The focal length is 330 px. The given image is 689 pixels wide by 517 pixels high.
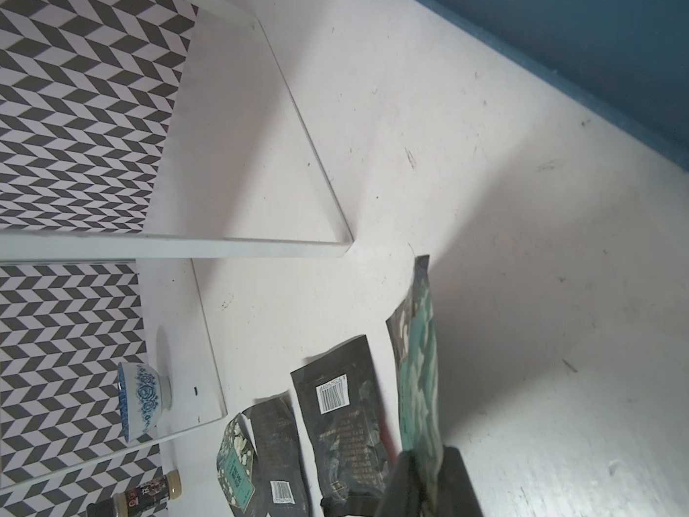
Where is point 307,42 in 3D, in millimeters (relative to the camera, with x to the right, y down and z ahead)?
(-20, -122, 212)

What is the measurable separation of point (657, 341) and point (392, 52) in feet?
0.486

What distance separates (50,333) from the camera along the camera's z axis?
2.353 feet

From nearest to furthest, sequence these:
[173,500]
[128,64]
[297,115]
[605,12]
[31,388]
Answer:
[605,12] → [297,115] → [128,64] → [173,500] → [31,388]

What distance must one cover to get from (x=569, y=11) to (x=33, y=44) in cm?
56.2

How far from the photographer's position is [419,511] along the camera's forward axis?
6.8 cm

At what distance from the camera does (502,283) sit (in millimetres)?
111

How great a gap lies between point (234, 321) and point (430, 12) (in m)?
0.284

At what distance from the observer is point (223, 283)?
0.351 meters

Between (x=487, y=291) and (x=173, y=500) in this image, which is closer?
(x=487, y=291)

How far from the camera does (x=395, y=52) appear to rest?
151 millimetres

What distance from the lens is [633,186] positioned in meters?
0.078

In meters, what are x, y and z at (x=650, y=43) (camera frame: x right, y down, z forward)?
(0.079, -0.052, 0.074)

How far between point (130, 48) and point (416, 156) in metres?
0.472

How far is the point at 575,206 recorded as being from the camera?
91 mm

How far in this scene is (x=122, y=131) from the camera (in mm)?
573

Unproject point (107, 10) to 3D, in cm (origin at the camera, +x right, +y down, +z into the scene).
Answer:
(-25.1, -25.2, 42.3)

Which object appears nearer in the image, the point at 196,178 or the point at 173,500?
the point at 196,178

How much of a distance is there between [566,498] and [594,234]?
0.081 metres

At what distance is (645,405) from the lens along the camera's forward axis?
0.077 meters

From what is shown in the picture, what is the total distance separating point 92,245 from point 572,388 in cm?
16.2

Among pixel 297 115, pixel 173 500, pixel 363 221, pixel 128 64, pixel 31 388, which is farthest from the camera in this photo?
pixel 31 388

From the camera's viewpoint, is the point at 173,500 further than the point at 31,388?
No
